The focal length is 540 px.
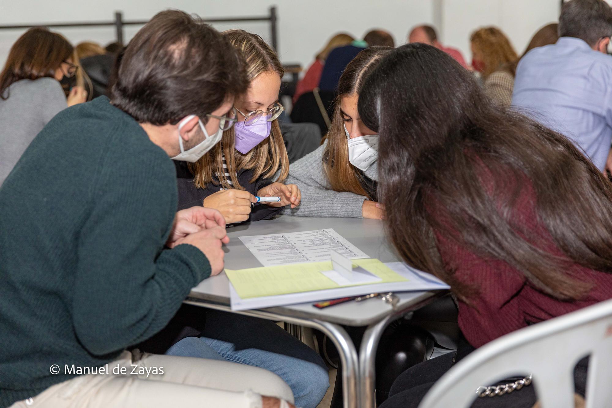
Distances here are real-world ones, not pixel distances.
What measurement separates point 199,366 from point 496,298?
61 centimetres

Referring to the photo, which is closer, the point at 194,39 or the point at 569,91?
the point at 194,39

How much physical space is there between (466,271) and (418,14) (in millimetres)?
6050

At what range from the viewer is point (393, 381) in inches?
53.8

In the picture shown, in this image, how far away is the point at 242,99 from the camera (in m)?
1.44

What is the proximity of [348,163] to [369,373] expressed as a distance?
2.90ft

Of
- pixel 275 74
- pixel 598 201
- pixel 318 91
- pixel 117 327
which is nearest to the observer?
pixel 117 327

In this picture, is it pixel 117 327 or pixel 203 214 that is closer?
pixel 117 327

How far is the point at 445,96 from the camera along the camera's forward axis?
1044mm

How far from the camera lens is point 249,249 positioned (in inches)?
50.6

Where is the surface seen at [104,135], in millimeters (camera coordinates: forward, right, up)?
(903, -335, 114)

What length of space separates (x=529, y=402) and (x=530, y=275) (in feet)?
0.78

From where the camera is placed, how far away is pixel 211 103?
1013mm

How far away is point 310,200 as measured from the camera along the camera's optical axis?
1.68 m

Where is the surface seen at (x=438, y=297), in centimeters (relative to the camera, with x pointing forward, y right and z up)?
(103, 25, -18)

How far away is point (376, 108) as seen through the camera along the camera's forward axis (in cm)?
113

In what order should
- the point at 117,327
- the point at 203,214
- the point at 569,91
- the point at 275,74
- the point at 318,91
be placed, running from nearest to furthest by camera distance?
1. the point at 117,327
2. the point at 203,214
3. the point at 275,74
4. the point at 569,91
5. the point at 318,91

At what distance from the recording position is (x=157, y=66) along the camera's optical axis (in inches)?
37.5

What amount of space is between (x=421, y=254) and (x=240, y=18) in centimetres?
563

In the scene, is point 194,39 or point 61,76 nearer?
point 194,39

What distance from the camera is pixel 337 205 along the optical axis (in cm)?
164

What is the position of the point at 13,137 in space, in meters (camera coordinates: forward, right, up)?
(2.35, -1.26, 0.29)

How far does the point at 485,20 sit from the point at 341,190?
4.52m
